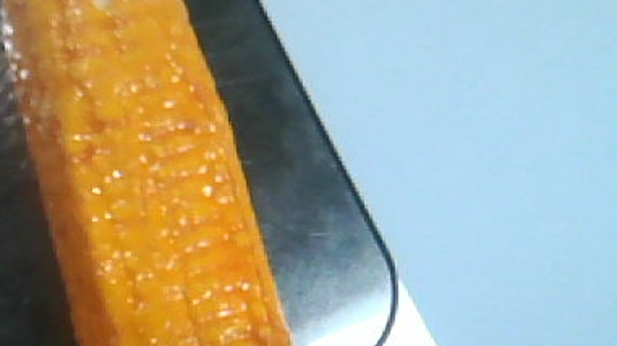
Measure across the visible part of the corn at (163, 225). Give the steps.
Actual size ~ 3.7 cm
Opposite edges: (57, 253), (250, 204)
Size in pixels = sqrt((250 - 57)**2 + (253 - 204)**2) = 199 px
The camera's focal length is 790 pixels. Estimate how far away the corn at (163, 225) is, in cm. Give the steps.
Depth = focal length * actual size / size in pixels = 790 * 3.7 / 199 = 14.7 cm
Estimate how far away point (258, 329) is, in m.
0.139
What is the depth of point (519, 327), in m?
0.241
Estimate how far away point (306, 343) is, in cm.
18.4
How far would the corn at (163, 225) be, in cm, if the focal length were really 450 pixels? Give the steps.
Depth = focal length * actual size / size in pixels = 450 * 3.7 / 199 = 8.4 cm
